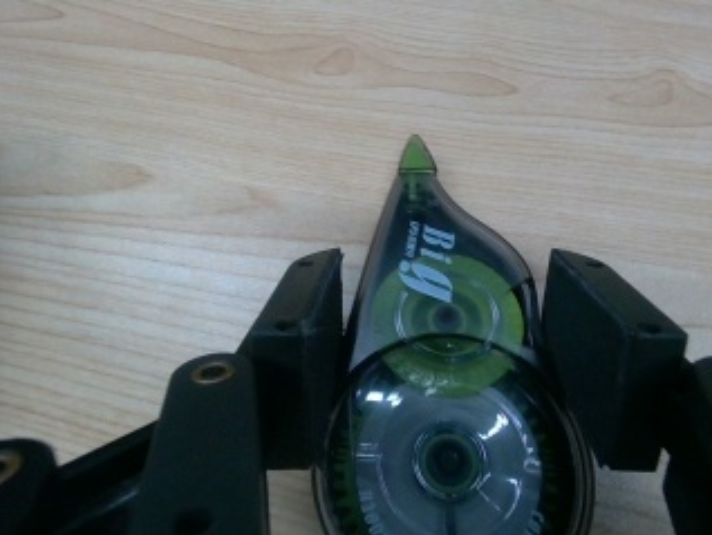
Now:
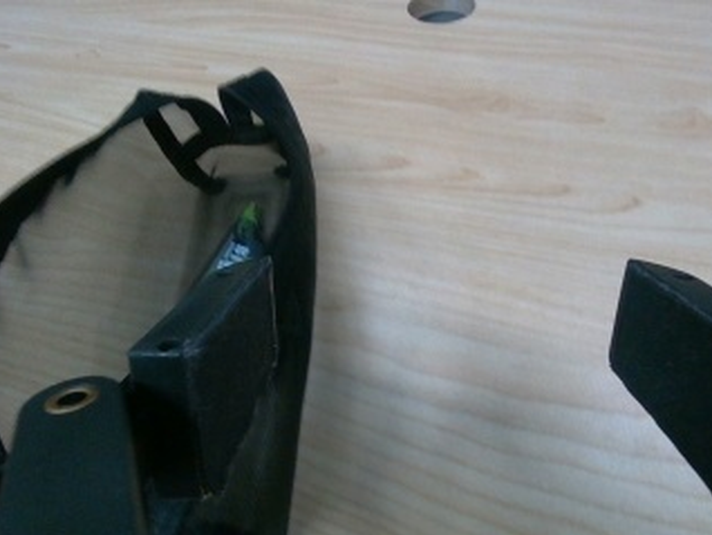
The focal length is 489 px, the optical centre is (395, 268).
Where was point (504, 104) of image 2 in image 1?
[347, 59]
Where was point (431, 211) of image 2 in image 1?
[165, 286]
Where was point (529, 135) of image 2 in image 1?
[382, 119]
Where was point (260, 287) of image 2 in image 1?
on the gripper
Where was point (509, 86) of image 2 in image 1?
[359, 27]
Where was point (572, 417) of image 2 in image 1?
out of view
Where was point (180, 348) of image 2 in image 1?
on the gripper
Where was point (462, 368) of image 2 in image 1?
out of view
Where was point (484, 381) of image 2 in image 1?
out of view
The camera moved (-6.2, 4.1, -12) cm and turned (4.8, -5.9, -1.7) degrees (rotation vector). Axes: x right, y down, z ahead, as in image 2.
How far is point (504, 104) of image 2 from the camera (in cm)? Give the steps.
Same point in image 1: (347, 59)
Lens distortion: small
Corrected for the turn = (347, 59) rotated by (-4.8, 5.9, 1.7) degrees = (404, 106)
Disparity in x = 404 - 504 = -100 px
Pixels from centre = 404 - 395 = 9 px
Depth = (focal length * move right - pixels from centre * move ahead) / disparity = (489 * (-6.2) - 9 * (-12)) / (-100) = (-3031.8 - (-108)) / (-100) = -2923.8 / (-100) = 29.2 cm
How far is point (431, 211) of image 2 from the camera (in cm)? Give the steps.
Same point in image 1: (165, 286)
Lens distortion: small
Corrected for the turn = (165, 286) rotated by (-4.8, 5.9, 1.7) degrees = (222, 320)
Disparity in x = 222 - 431 = -209 px
Pixels from centre = 222 - 395 = -173 px
Depth = (focal length * move right - pixels from centre * move ahead) / disparity = (489 * (-6.2) - (-173) * (-12)) / (-209) = (-3031.8 - 2076) / (-209) = -5107.8 / (-209) = 24.4 cm
